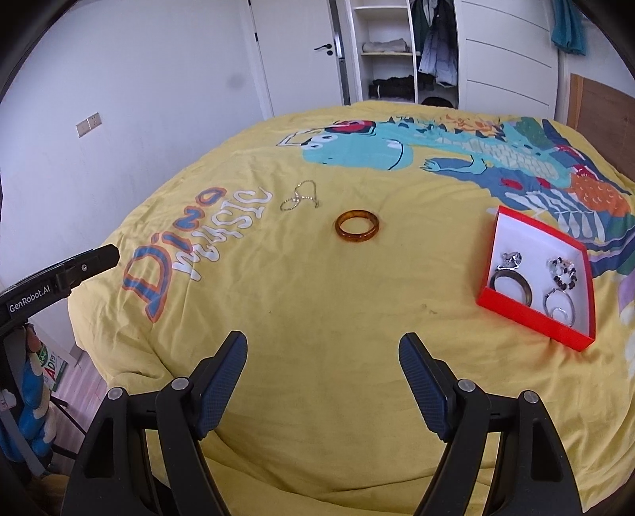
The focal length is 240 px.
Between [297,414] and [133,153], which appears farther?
[133,153]

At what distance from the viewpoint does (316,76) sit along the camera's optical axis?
161.9cm

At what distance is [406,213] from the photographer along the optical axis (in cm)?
41.3

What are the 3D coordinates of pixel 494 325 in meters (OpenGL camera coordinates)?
(0.216, -0.069, -0.249)

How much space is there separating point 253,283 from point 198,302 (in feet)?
0.30

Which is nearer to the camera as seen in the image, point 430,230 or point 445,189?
point 430,230

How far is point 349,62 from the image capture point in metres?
1.48

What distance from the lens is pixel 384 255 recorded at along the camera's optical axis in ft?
1.17

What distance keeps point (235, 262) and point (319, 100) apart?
207.8cm

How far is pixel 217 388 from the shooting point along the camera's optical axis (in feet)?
0.25

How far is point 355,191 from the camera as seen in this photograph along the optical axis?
0.48m

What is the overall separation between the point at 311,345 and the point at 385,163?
0.48 m

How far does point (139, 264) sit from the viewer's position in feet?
1.38

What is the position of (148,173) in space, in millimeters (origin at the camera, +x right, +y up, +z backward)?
(-1191, 666, -1262)

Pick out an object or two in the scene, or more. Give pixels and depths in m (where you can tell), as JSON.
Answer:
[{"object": "red box", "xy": [532, 318]}, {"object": "yellow bed cover", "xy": [318, 318], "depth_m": 0.299}, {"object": "amber bangle", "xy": [356, 232]}, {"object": "thin chain", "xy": [299, 200]}]

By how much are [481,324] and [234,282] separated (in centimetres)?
35.0

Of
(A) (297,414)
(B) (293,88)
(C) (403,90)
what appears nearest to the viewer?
(A) (297,414)

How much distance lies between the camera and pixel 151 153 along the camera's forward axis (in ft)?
4.02
